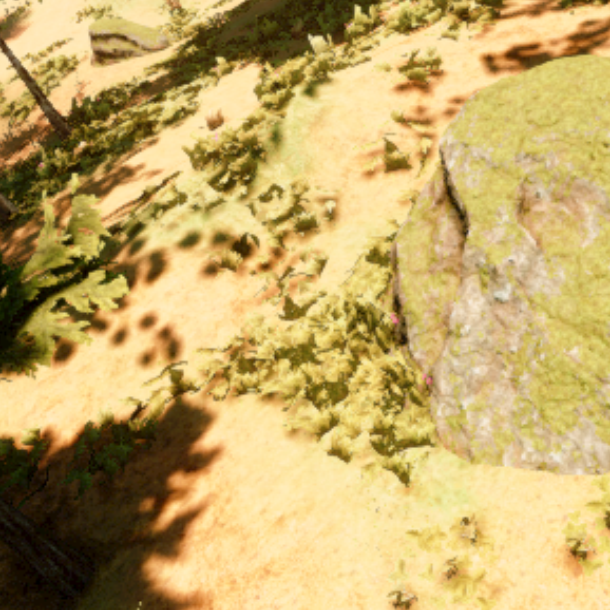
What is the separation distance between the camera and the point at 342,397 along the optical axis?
506 centimetres

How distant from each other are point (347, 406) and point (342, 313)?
42.8 inches

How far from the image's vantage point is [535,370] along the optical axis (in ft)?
13.4

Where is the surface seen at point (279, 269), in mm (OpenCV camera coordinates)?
(-232, -345, 6789)

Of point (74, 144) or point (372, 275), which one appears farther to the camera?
point (74, 144)

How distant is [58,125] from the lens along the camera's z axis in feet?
44.2

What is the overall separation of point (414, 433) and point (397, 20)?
22.5ft

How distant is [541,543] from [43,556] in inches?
128

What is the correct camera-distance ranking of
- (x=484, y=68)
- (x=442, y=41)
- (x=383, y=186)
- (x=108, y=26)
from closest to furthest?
(x=383, y=186)
(x=484, y=68)
(x=442, y=41)
(x=108, y=26)

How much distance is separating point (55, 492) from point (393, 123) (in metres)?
4.88

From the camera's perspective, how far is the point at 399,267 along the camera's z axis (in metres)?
5.18

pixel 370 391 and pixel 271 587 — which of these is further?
pixel 370 391

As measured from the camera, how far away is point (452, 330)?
446cm

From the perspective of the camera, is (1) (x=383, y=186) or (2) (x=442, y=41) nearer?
(1) (x=383, y=186)

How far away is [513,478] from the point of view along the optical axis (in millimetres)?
3935

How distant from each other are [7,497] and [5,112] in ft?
43.0

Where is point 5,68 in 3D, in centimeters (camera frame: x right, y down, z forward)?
(-841, -664, 1986)

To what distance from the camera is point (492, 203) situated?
453 centimetres

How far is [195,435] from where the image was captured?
5.52 m

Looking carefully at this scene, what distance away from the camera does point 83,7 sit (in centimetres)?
2151

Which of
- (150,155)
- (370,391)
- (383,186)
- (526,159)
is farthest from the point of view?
(150,155)

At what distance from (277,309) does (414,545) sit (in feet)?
9.75

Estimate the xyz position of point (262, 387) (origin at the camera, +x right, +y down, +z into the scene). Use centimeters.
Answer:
(-32, 67, 545)
